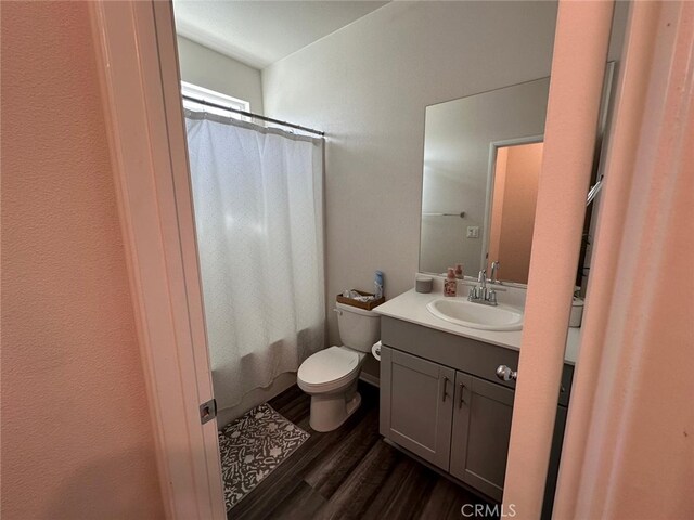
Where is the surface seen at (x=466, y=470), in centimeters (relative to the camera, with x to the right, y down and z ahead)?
(56, 99, 137)

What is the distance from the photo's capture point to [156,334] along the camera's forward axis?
56cm

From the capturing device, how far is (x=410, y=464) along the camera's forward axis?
160 cm

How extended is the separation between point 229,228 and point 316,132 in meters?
0.97

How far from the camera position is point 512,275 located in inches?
62.1

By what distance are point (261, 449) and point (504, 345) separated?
149 centimetres

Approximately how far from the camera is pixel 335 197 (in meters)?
2.28

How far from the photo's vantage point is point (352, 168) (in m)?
2.13

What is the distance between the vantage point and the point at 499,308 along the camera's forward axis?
5.02ft

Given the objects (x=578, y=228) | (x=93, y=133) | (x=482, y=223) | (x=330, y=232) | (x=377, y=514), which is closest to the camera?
(x=578, y=228)

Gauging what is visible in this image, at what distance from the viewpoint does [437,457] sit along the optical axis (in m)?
1.46

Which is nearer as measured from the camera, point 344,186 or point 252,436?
point 252,436

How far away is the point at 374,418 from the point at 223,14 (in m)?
2.71

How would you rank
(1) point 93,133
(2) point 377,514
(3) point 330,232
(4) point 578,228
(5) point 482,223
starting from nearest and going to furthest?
1. (4) point 578,228
2. (1) point 93,133
3. (2) point 377,514
4. (5) point 482,223
5. (3) point 330,232

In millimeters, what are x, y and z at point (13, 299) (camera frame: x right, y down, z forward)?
(-521, 62, 457)

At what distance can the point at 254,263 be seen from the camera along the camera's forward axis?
6.38 ft

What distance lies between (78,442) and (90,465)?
0.19 feet

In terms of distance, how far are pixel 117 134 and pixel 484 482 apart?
5.86ft

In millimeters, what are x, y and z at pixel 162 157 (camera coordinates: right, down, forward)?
(-341, -189, 539)

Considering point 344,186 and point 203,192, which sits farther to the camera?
point 344,186

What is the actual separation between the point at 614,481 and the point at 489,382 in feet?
3.31

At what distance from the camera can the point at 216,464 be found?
0.71 m

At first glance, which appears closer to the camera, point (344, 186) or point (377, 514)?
point (377, 514)
